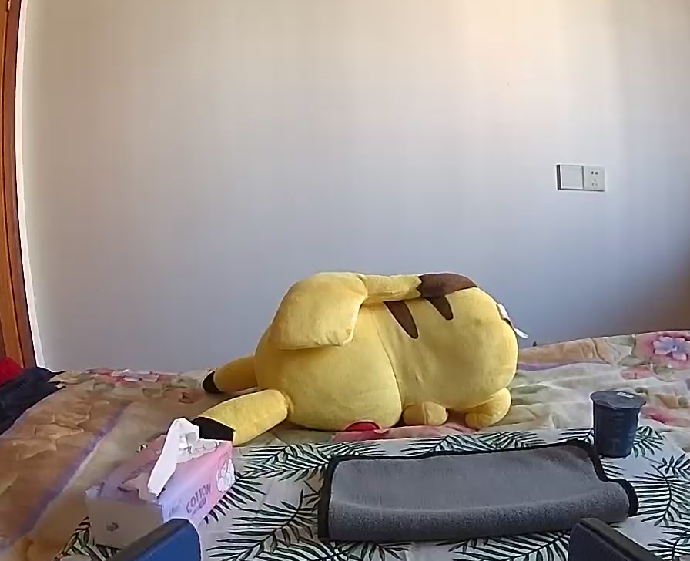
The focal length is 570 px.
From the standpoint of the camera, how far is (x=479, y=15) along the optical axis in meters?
1.71

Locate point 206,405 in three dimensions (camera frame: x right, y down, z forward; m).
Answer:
(-0.225, 0.196, 0.895)

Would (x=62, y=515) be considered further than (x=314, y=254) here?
No

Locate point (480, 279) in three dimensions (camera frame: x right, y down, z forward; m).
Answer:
(0.430, -0.009, 1.799)

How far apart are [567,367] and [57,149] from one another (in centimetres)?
172.6

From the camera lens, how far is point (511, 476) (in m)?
0.54

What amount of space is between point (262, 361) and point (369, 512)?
375mm

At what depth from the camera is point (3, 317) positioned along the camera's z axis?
1654 millimetres

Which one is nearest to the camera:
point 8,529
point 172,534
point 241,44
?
point 172,534

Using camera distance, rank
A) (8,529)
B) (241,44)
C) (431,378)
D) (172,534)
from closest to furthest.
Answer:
(172,534), (8,529), (431,378), (241,44)

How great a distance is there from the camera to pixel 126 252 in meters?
1.82

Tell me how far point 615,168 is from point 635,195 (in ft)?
0.38

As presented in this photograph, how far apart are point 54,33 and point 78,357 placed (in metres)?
1.18

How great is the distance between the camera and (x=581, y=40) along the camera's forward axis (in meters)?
1.71

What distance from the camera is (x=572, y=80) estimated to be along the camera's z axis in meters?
1.72

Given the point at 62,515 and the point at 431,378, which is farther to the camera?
the point at 431,378

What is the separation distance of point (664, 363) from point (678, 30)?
4.625 feet

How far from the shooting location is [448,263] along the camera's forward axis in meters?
1.80

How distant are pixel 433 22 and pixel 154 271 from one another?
47.37 inches

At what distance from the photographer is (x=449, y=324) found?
797 mm

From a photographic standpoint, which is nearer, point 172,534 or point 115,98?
point 172,534

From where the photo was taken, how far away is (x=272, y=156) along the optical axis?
1774mm

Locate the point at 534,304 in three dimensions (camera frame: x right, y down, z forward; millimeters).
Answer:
(611, 67, 1800)
